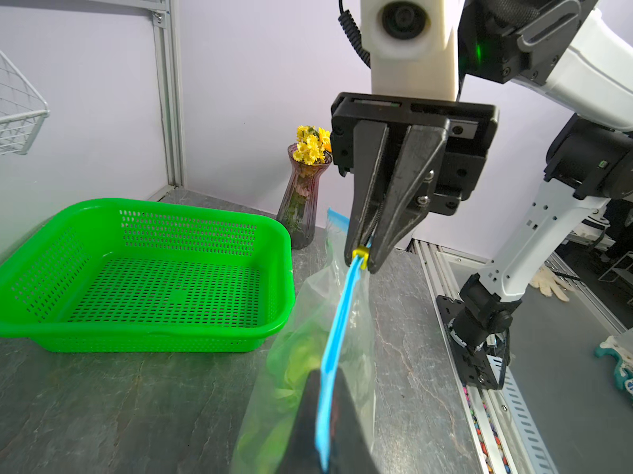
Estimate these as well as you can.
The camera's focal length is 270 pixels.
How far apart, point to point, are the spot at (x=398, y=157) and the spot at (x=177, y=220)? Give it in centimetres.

49.2

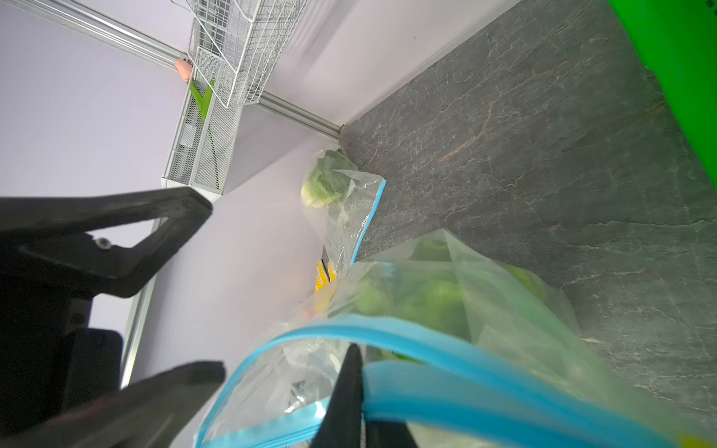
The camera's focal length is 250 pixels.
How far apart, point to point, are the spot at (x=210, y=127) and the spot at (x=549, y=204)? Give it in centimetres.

56.5

